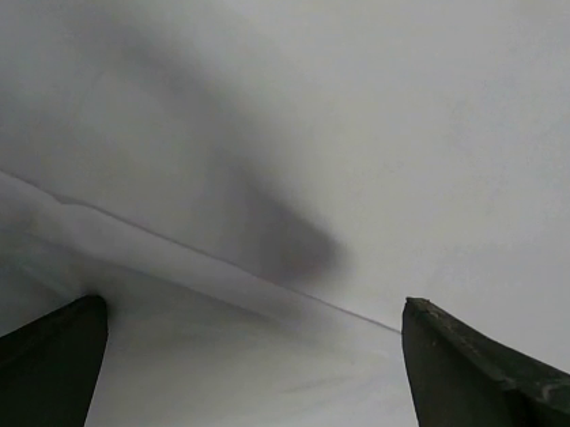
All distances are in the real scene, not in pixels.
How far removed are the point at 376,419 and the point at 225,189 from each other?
0.450ft

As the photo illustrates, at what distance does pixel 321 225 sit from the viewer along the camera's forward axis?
16.5cm

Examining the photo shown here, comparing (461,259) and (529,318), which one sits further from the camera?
(529,318)

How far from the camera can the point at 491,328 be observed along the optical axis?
8.92 inches

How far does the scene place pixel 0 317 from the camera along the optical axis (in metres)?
0.14

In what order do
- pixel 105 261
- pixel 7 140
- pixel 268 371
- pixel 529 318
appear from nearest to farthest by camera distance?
pixel 7 140, pixel 105 261, pixel 268 371, pixel 529 318

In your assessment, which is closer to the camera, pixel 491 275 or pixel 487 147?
pixel 487 147

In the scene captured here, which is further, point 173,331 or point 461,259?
point 461,259

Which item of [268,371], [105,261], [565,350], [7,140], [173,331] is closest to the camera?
[7,140]

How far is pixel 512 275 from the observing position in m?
0.21

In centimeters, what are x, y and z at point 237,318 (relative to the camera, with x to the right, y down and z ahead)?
(-1.5, 3.4, 17.0)

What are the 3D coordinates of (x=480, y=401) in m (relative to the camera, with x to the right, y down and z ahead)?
(0.034, 0.033, 0.092)

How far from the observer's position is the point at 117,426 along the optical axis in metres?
0.17

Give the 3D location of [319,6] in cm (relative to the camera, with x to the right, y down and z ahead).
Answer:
(0.8, -5.0, 13.3)

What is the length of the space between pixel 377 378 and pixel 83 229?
134mm

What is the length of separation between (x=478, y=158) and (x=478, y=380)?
10.1cm

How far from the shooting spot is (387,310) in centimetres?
19.5

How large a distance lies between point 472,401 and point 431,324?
2.7 cm

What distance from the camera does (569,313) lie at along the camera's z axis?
0.804ft

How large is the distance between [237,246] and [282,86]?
0.156 ft

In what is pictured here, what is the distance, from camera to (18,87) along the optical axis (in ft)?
0.38

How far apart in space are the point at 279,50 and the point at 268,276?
0.224 ft

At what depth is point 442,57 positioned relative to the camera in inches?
6.05
